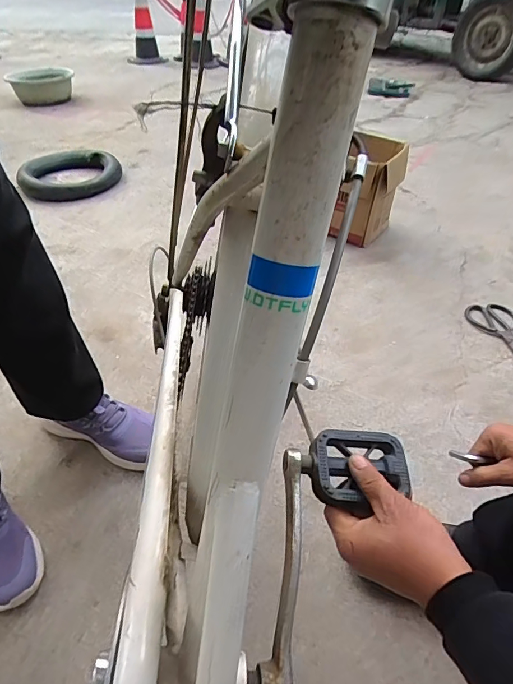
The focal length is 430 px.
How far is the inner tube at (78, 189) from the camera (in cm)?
155.9
